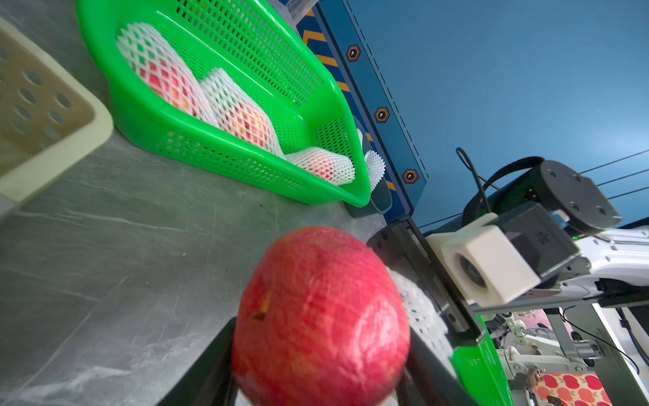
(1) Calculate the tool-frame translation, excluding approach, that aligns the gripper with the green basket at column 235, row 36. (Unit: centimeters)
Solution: Shift 12.3 cm to the left and 13.9 cm up.
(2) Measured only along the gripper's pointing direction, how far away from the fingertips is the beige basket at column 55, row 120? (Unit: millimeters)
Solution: Still 82 mm.
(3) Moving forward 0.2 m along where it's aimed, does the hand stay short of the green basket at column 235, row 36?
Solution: yes
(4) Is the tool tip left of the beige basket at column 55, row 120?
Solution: no
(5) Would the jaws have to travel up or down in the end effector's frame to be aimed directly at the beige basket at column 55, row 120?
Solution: To aim directly at the beige basket at column 55, row 120, the end effector must shift, in its own frame, up.
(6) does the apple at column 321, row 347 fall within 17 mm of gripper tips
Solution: no
